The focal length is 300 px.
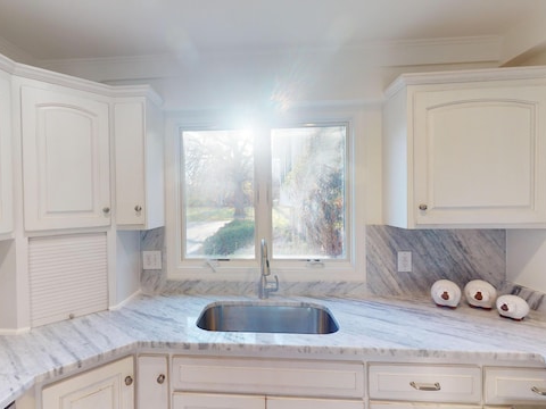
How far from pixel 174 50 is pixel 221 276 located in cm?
142

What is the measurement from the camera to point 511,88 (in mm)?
1587

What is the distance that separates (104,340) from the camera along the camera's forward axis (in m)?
1.24

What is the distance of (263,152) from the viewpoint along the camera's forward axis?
1966 mm

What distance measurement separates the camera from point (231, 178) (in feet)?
6.53

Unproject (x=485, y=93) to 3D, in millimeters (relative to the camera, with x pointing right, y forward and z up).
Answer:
(1022, 1587, 541)

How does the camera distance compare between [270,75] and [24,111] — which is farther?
[270,75]

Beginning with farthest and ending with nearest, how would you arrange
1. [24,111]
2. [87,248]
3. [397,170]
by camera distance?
[397,170] > [87,248] > [24,111]

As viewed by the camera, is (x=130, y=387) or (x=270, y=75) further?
(x=270, y=75)

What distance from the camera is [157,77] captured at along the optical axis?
1817 millimetres

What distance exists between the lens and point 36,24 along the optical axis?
4.62ft

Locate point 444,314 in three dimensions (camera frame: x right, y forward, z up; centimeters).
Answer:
(87, 165, -56)

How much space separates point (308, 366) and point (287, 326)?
1.67 feet

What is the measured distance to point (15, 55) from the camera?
1.59 meters

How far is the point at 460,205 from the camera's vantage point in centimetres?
159

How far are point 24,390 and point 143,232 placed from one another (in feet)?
3.55

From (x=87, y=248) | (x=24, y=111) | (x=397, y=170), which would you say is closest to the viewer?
(x=24, y=111)

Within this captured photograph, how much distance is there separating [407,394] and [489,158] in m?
1.16

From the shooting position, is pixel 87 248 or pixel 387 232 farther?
pixel 387 232

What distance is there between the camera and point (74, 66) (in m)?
1.78

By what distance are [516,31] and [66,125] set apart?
2.32 meters

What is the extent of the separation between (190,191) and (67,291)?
906 millimetres

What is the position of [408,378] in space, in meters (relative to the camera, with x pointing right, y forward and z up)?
(0.55, 1.30, -0.72)
